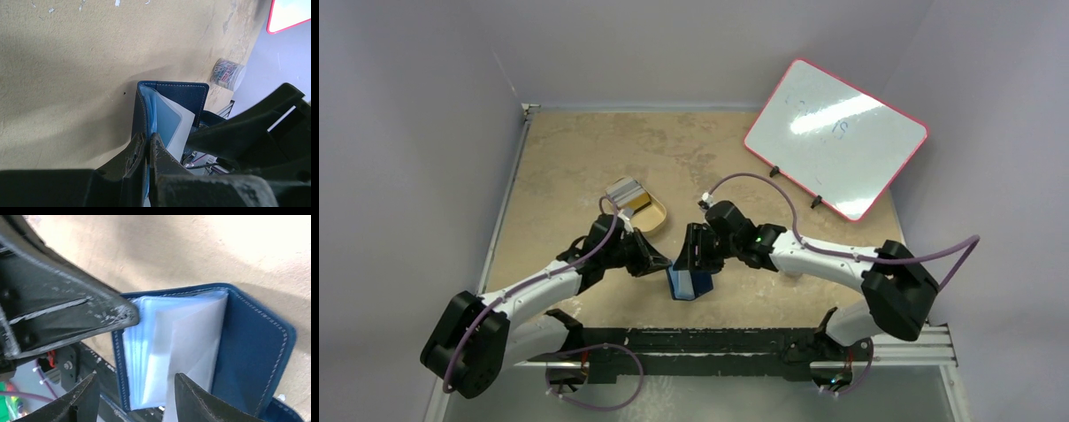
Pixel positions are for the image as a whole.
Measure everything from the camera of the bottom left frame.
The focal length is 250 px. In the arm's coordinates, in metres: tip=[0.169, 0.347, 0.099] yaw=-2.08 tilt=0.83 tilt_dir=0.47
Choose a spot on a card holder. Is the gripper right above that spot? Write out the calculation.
Card holder: pixel (250, 349)
Going straight down, the gripper lands at: (171, 356)
Gap right in the image ≈ 0.039 m
Gap up in the image ≈ 0.004 m
Image right, in the arm's axes = (cos(yaw), sin(yaw)) = (cos(-2.08), sin(-2.08)) = (-0.487, -0.873)
Image up, in the arm's axes = (-sin(yaw), cos(yaw)) = (0.873, -0.487)
Move = gap right × image right + gap up × image up = 0.039 × (-0.487, -0.873) + 0.004 × (0.873, -0.487) = (-0.016, -0.036) m
New position = tip + move = (0.169, 0.347) + (-0.016, -0.036) = (0.153, 0.311) m
Distance to move = √((-0.016)² + (-0.036)²) = 0.039 m
Lined up (within 0.02 m)? 0.039 ≥ 0.02, so no
